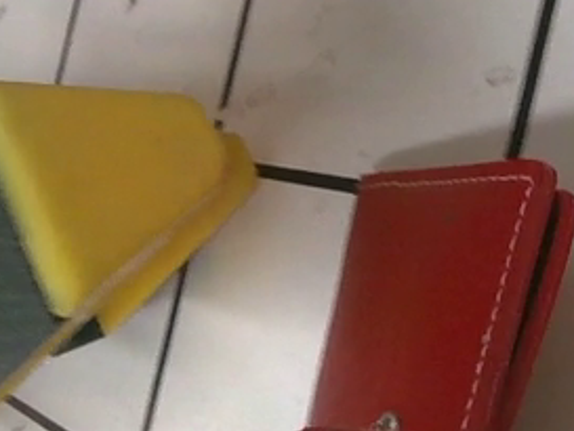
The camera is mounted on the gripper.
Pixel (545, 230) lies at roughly 13.7 cm from the camera.
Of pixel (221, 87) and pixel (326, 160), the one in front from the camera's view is pixel (326, 160).
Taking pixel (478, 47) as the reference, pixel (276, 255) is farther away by 3.2 cm.
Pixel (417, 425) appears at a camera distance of 14.2 cm.
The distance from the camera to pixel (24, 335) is 11.4 cm.
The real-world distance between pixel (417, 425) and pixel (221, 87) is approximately 14.3 cm.
